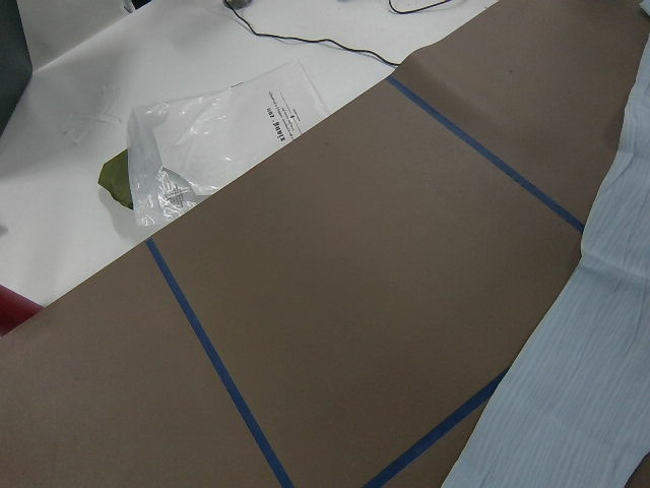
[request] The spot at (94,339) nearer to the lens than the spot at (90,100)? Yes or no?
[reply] yes
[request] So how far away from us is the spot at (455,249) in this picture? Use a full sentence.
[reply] The spot at (455,249) has a depth from the camera of 52.8 centimetres.
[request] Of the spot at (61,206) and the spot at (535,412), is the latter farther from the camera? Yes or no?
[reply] no
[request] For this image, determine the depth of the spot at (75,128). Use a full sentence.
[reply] The spot at (75,128) appears at a camera distance of 92.5 centimetres.
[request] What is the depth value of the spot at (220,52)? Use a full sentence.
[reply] By my estimate, the spot at (220,52) is 94.5 centimetres from the camera.
